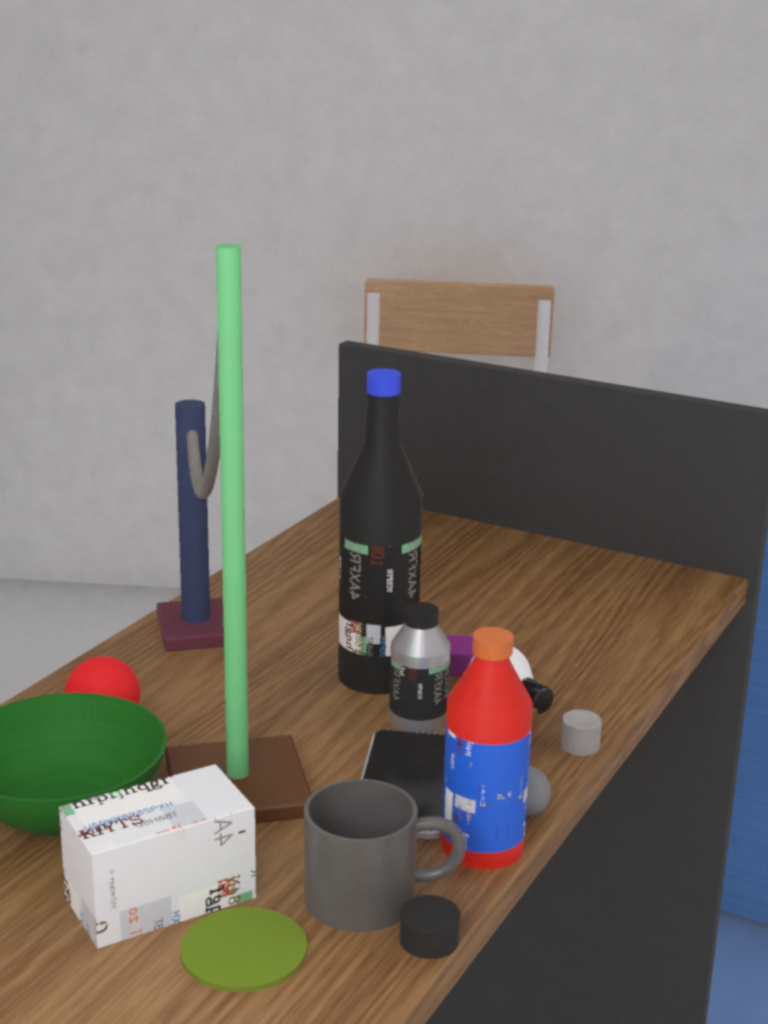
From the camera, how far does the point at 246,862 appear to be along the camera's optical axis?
1.088 m

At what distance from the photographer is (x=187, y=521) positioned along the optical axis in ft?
4.786

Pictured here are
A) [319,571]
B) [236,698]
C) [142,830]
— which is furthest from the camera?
[319,571]

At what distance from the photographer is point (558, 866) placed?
191.6 cm

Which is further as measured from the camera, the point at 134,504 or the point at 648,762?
the point at 134,504

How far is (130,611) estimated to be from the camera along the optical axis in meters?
3.676

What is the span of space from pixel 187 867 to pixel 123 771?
0.195 m

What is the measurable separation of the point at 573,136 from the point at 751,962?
1.799 m

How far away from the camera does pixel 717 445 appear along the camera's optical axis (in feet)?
5.359

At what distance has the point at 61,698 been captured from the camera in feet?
4.144

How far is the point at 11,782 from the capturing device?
4.019 feet

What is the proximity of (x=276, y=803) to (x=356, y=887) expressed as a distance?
15.9 centimetres

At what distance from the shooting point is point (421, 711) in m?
1.321

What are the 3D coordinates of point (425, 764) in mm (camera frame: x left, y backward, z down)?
(-35, -1269, 214)

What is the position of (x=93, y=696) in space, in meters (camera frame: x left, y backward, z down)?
(0.246, -1.264, 0.156)

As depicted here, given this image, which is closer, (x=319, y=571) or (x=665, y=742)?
(x=319, y=571)

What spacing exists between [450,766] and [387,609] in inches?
10.37
